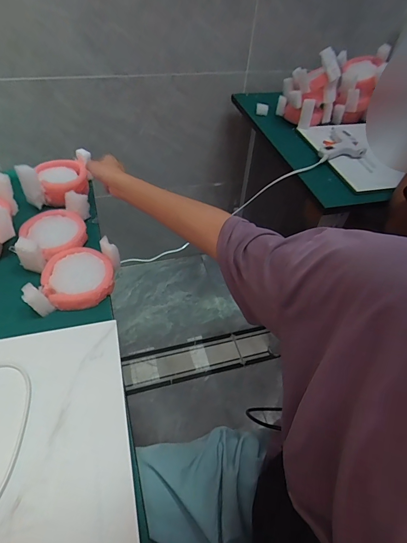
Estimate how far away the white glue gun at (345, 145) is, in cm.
80.2
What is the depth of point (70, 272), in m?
0.45
